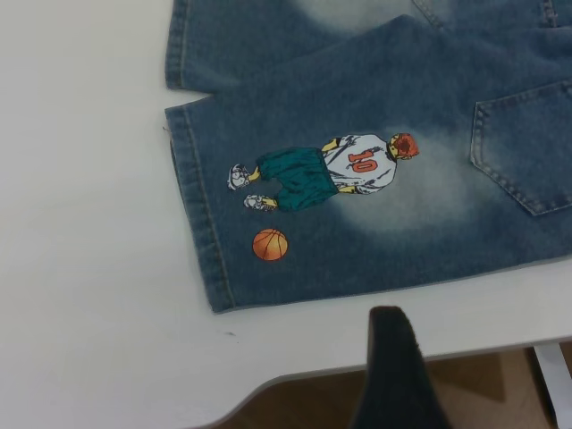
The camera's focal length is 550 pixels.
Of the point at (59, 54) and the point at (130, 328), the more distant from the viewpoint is the point at (59, 54).
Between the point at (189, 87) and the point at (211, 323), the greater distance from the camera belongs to the point at (189, 87).
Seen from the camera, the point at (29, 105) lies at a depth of 16.9 inches.
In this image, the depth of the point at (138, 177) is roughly 15.9 inches.
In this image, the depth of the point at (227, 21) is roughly 18.1 inches.
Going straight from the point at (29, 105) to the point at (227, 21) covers 6.7 inches.
